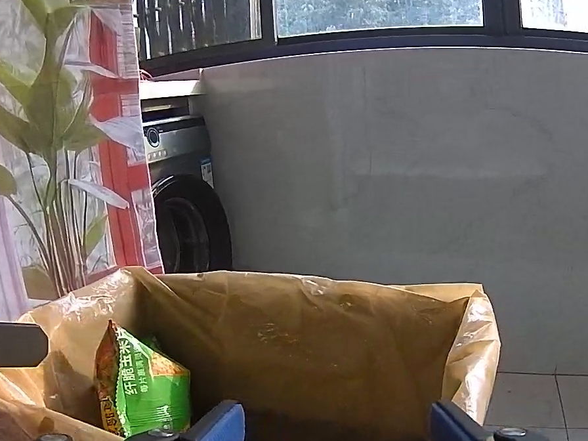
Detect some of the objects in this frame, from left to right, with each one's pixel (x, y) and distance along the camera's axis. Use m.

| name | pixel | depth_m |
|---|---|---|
| green snack bag | [140, 389] | 0.313 |
| washing machine | [193, 234] | 1.338 |

